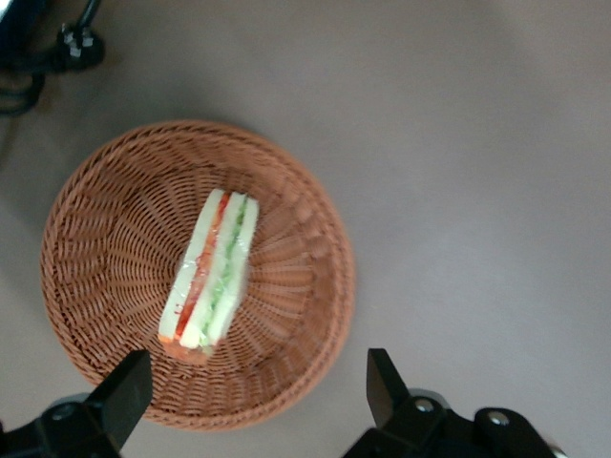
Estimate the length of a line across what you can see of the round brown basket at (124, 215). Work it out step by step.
Real span ≈ 29.1 cm
Edges: (64, 186), (333, 361)
Span in the image = sqrt((333 - 64)^2 + (361 - 186)^2) = 321 px
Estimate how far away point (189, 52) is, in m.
0.367
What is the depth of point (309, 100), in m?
0.368
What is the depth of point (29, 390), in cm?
41.9
